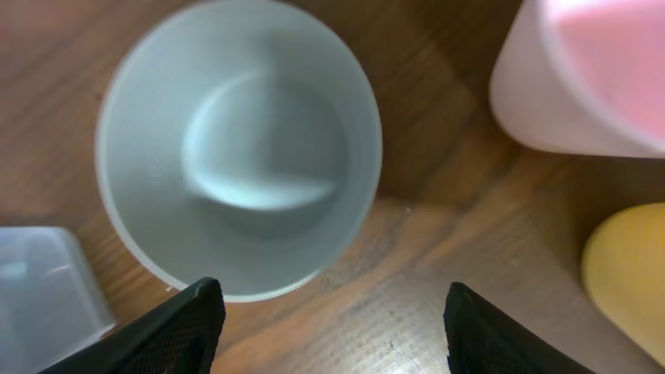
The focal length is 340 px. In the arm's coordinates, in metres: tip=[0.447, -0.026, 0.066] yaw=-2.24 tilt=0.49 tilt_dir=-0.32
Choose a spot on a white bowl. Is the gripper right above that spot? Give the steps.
White bowl: at (239, 133)
Where the gripper would land: (357, 259)
Gap right in the image ≈ -0.061 m
Gap up in the image ≈ 0.065 m
Image right, in the arm's axes = (cos(yaw), sin(yaw)) = (cos(-2.24), sin(-2.24)) = (-0.620, -0.784)
Image up, in the arm's axes = (-sin(yaw), cos(yaw)) = (0.784, -0.620)
Move = gap right * image right + gap up * image up = -0.061 * (-0.620, -0.784) + 0.065 * (0.784, -0.620) = (0.089, 0.008) m
Goal = tip + move = (0.447, -0.026) + (0.089, 0.008) = (0.536, -0.018) m
Length of the move = sqrt(0.089^2 + 0.008^2) = 0.089 m
Lined up (within 0.02 m)? 0.089 >= 0.02, so no
